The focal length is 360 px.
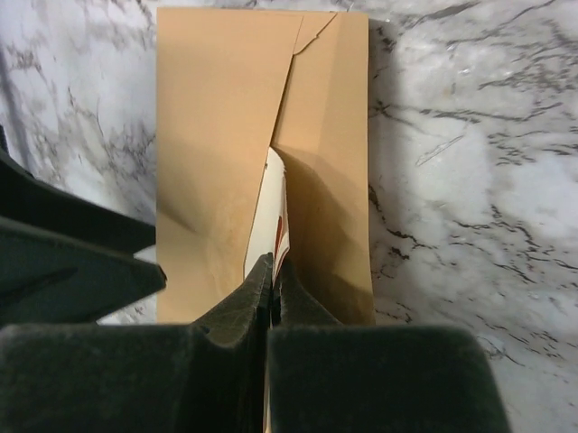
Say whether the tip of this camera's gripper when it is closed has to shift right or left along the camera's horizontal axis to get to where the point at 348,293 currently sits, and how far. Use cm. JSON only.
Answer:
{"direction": "right", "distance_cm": 2.8}

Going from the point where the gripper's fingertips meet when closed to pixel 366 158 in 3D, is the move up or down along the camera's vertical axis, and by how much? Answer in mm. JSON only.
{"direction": "up", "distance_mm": 40}

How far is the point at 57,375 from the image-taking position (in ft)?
0.10

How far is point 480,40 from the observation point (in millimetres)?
94

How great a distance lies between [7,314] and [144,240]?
3.78 inches

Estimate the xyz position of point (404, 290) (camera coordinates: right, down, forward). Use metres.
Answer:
(0.039, 0.025, 0.124)

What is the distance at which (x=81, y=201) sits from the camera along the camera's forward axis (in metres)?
0.21

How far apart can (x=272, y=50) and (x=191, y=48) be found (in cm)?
5.3

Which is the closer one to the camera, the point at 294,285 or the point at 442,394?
the point at 442,394

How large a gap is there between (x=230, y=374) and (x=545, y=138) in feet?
0.31

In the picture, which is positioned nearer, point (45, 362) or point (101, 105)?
point (45, 362)

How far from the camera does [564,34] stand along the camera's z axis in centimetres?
8.3

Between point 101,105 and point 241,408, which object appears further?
point 101,105

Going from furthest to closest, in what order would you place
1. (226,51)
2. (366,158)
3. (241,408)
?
1. (226,51)
2. (366,158)
3. (241,408)

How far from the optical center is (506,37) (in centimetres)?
9.1

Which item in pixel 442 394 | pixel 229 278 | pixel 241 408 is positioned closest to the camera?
pixel 442 394

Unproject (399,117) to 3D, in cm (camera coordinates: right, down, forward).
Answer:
(3.4, -3.2, 11.2)

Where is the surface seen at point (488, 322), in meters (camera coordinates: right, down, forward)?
(0.060, 0.032, 0.108)

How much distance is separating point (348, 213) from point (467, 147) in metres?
0.05

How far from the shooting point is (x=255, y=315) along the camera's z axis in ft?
0.28

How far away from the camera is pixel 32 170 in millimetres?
398

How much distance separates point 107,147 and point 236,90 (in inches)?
5.89

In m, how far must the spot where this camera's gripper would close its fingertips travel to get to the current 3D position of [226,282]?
0.06

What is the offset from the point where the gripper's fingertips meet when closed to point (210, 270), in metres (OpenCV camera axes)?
(-0.040, 0.009, 0.051)

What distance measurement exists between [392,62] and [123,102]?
0.611ft

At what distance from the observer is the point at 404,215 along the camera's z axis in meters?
0.12

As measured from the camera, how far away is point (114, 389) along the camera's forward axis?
3.1 centimetres
